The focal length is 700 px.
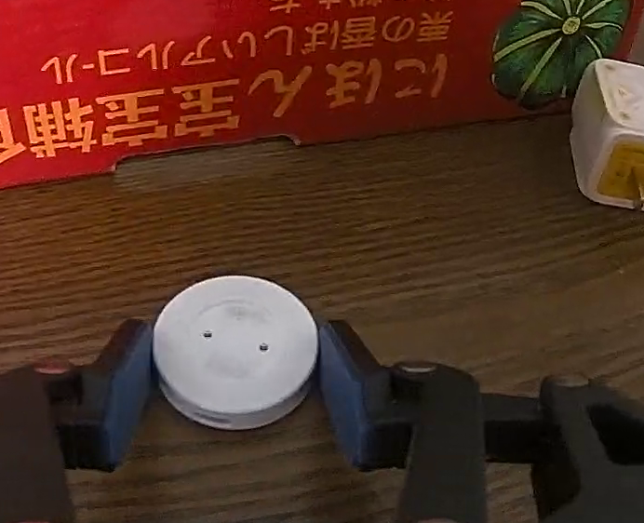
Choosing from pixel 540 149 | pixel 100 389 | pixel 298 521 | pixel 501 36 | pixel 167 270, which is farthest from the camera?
pixel 540 149

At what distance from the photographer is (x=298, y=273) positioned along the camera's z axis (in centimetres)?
19.6

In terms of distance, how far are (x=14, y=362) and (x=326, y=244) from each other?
0.09 meters

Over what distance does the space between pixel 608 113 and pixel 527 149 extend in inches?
1.53

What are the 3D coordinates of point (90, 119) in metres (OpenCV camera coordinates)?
(-0.067, -0.041, 0.192)

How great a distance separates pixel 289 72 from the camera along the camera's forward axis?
201 mm

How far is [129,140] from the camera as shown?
20.3 cm

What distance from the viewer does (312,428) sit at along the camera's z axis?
0.17 m

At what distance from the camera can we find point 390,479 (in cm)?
15.8

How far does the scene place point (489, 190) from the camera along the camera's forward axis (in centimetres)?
22.4

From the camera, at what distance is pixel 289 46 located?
0.19 metres

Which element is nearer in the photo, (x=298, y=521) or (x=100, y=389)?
(x=100, y=389)

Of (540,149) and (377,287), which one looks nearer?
(377,287)

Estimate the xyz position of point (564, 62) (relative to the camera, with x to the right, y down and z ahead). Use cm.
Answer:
(8.9, -6.8, 23.3)

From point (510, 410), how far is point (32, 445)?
6.9 cm

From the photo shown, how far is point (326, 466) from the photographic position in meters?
0.16

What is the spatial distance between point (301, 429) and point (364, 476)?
0.063 feet
